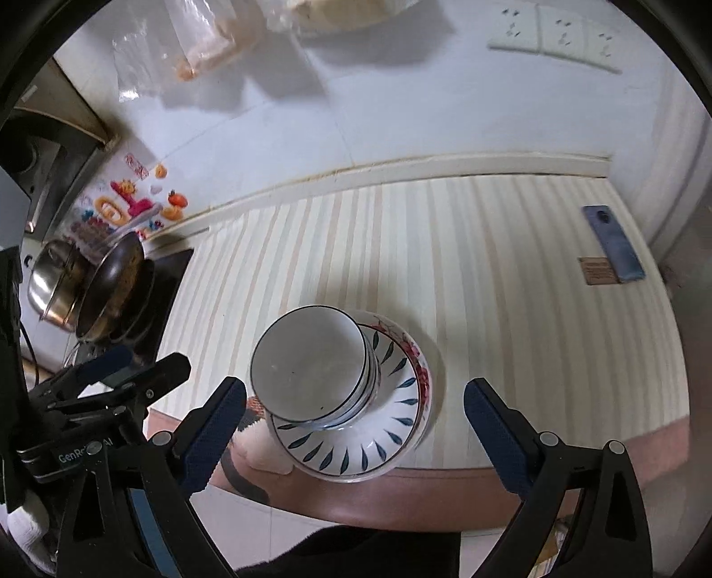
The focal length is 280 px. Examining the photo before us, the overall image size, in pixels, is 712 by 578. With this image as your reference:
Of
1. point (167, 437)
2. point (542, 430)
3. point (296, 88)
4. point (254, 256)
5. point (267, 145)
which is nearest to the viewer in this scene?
point (167, 437)

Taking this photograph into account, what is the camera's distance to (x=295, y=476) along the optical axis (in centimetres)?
29.4

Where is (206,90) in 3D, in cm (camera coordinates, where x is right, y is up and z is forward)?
(-25.3, 34.3, 33.1)

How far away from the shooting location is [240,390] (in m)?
0.10

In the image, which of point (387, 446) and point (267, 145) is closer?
point (387, 446)

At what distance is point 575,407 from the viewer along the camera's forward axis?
23.5 cm

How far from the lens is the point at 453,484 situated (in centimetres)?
24.3

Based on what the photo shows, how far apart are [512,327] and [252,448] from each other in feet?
1.28

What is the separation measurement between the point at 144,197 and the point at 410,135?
0.66m

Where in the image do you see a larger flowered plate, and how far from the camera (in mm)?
(421, 361), 291 mm

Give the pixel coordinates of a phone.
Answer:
[614, 242]

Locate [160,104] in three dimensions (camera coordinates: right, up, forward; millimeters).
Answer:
(-359, 350, 331)

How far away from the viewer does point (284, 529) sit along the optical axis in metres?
0.76

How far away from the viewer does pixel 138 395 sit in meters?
0.10

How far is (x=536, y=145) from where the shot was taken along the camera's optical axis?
383 mm

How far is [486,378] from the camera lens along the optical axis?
0.29 meters

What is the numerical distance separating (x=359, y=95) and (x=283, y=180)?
24.3 centimetres

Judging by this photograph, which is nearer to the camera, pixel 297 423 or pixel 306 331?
pixel 297 423

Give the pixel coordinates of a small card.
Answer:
(598, 271)

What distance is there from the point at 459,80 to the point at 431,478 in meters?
0.55
